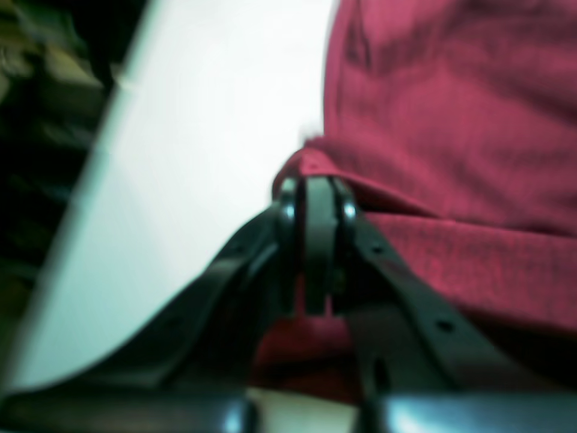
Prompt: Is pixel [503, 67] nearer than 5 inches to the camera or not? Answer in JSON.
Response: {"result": false}

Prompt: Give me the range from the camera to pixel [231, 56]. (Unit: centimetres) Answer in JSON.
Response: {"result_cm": 25.1}

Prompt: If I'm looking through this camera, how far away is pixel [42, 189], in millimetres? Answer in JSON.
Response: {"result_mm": 778}

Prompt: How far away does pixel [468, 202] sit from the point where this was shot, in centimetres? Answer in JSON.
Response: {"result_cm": 17.0}

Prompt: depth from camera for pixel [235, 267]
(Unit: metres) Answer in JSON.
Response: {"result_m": 0.079}

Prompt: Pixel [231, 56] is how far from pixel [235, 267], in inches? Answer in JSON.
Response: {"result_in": 8.7}

